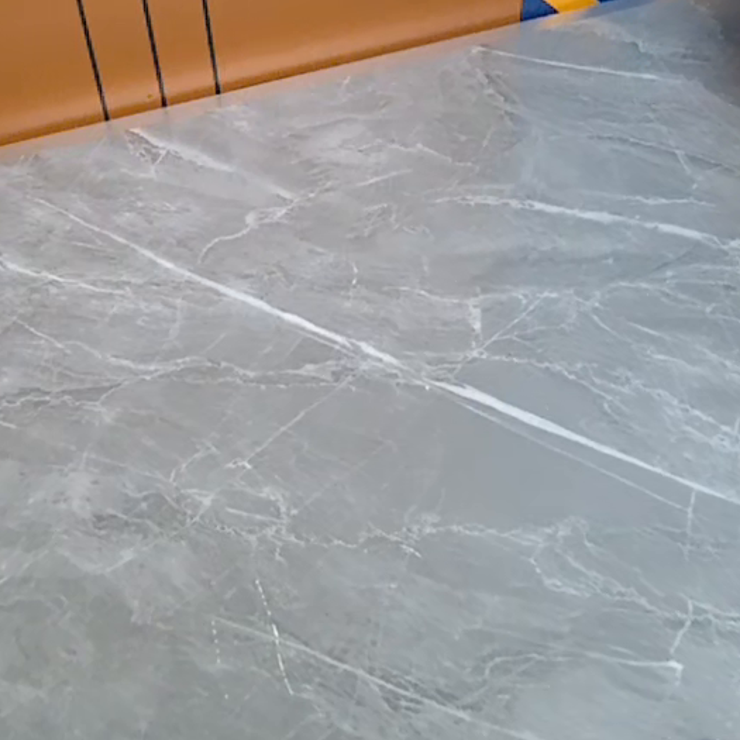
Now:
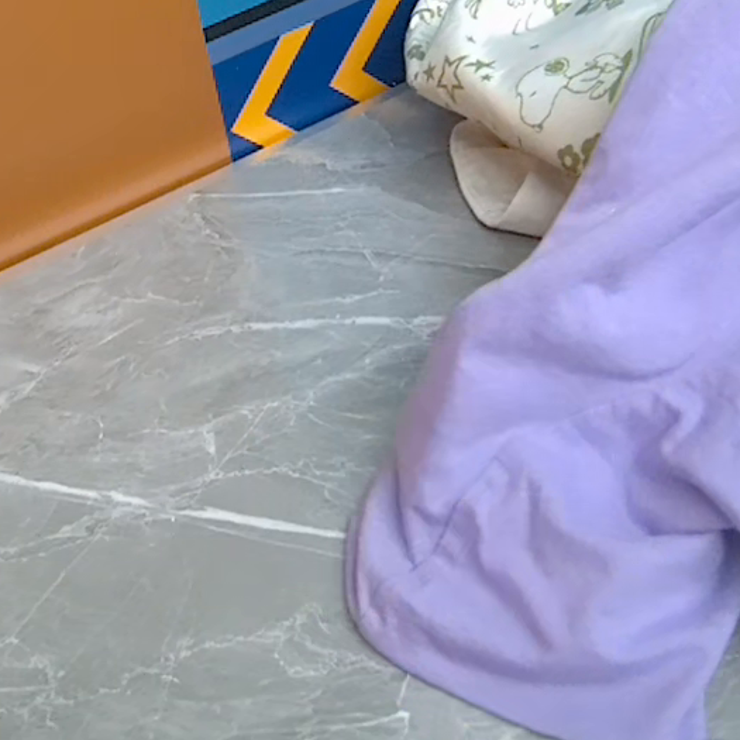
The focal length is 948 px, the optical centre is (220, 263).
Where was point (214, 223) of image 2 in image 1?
[499, 83]
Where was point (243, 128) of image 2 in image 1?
out of view
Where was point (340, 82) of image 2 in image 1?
out of view
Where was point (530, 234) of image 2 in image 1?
out of view
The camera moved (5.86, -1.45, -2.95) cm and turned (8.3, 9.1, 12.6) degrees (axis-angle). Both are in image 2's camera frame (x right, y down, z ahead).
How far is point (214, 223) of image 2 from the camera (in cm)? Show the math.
In image 1: (499, 83)
Lens distortion: small, but non-square pixels can throw off triangulation
Depth by eye: about 59.3 cm
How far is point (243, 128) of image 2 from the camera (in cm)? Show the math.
In image 1: out of view, so can't triangulate
Depth by eye: about 68.0 cm
